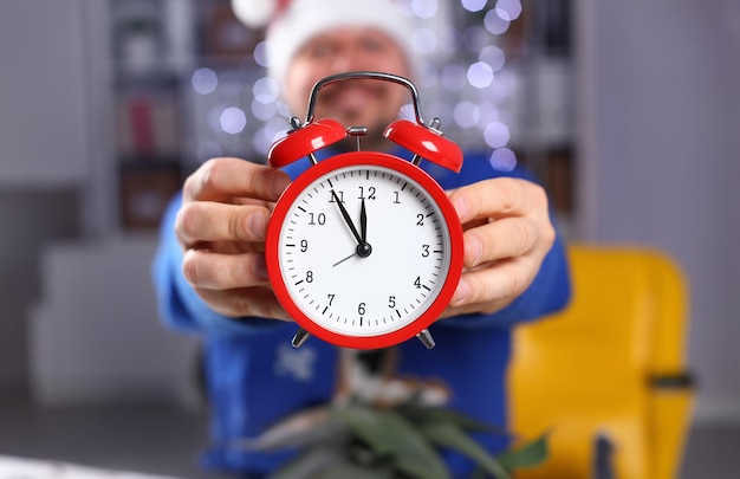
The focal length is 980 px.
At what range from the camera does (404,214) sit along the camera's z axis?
0.52m

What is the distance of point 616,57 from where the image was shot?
13.3ft

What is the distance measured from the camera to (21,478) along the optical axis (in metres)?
1.17

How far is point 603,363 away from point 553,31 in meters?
2.53

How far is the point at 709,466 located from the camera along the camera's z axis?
336cm

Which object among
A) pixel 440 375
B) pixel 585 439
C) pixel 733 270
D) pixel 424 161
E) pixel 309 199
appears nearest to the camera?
pixel 309 199

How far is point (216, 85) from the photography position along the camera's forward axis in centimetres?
431

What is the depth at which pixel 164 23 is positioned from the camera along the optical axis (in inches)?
169

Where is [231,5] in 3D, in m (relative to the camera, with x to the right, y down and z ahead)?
(-0.61, -1.02, 4.28)

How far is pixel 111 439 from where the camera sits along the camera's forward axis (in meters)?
3.69

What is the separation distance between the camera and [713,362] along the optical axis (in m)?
4.05

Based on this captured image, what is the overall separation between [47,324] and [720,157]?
2.91 meters

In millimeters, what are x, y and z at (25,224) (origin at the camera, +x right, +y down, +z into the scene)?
(-1674, -75, 4758)

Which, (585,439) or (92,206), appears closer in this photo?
(585,439)

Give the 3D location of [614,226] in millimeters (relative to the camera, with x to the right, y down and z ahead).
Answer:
(1025, -55, 4113)

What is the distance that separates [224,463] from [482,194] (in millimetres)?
810

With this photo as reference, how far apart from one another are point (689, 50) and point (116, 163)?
2.49m

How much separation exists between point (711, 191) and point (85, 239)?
272cm

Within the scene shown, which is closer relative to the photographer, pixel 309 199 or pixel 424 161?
pixel 309 199

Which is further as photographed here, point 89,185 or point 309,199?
point 89,185

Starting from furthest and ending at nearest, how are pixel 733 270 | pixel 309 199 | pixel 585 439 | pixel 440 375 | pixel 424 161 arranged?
1. pixel 733 270
2. pixel 585 439
3. pixel 440 375
4. pixel 424 161
5. pixel 309 199

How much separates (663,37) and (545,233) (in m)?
3.64

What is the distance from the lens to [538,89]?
163 inches
